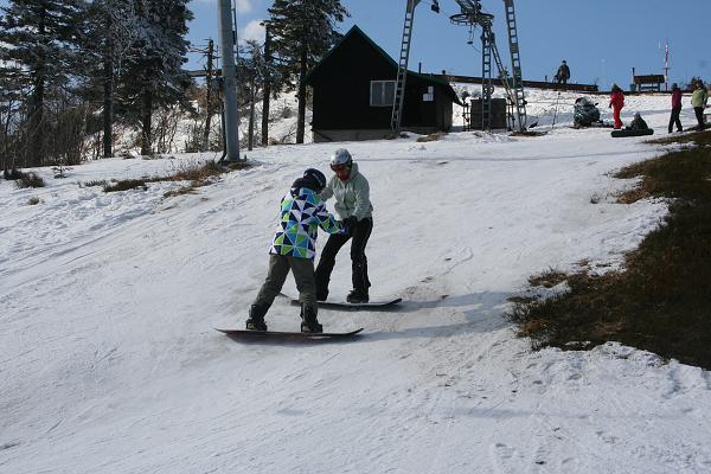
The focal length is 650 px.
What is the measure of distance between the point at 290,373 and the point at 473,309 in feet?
7.29

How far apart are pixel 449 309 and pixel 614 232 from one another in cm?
293

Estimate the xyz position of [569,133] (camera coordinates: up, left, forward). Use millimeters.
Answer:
(3729, -7693, 23203)

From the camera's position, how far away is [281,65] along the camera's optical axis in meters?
38.4

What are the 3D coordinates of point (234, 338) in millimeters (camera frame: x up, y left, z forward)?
(-1036, 1241, 6594)

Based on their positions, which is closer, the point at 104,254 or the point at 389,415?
the point at 389,415

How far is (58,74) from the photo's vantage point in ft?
98.4

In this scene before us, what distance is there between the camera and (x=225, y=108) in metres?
16.1

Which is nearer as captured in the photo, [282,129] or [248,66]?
[248,66]

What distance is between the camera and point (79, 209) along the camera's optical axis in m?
12.7

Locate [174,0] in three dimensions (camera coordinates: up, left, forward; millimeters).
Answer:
(12608, 9638, 34406)

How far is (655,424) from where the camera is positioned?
406cm

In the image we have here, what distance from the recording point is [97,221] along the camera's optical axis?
11859 millimetres

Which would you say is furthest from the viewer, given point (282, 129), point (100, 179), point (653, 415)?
point (282, 129)

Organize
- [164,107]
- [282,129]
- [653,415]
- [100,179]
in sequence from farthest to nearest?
[282,129], [164,107], [100,179], [653,415]

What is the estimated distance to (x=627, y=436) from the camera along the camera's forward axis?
3951 millimetres

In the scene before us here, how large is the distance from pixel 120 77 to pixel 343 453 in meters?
32.6

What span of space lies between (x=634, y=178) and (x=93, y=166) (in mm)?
14693

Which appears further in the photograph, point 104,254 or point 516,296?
point 104,254

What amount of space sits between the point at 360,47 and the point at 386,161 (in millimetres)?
19648

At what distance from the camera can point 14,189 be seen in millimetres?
15195

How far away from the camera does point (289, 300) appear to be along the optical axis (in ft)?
25.6

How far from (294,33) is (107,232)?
28.2m
